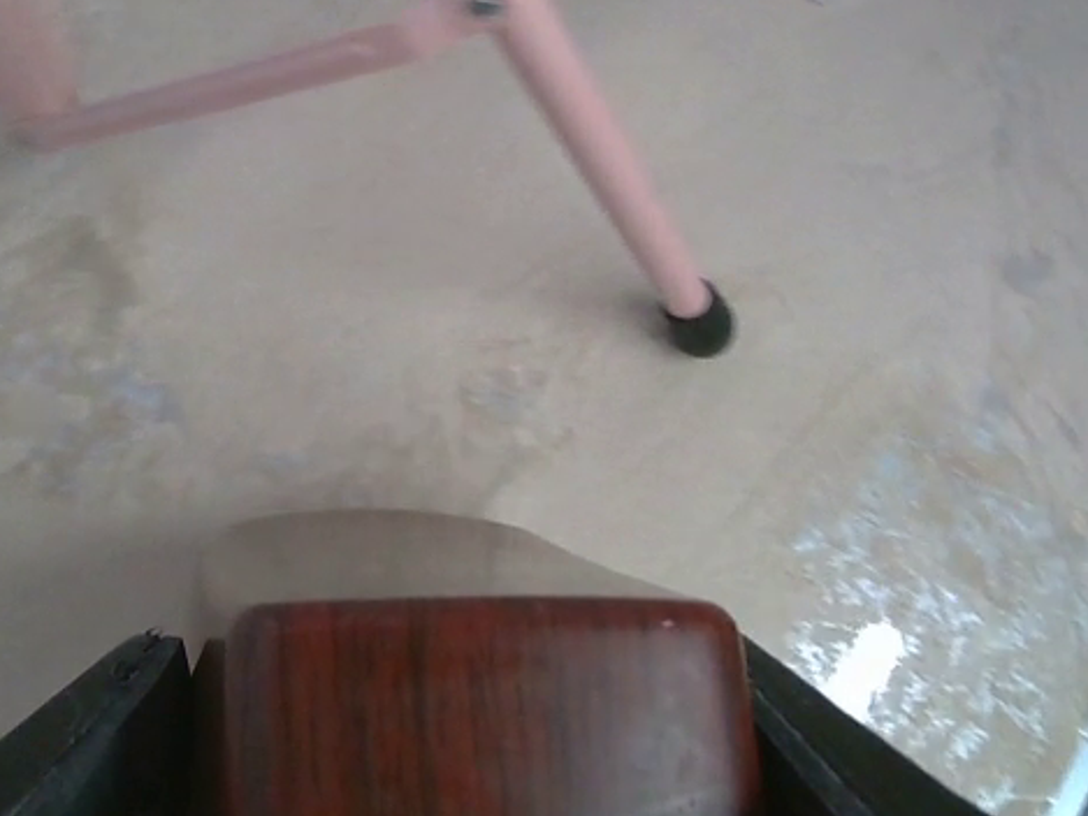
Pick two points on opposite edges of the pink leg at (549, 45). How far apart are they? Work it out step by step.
Physical size ≈ 1.3 cm
Edge pixels: (515, 68), (568, 34)
Size in pixels = √((568 − 515)² + (68 − 34)²) = 63 px
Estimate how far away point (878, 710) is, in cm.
26.1
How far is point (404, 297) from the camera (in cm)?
29.1
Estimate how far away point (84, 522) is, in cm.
25.4
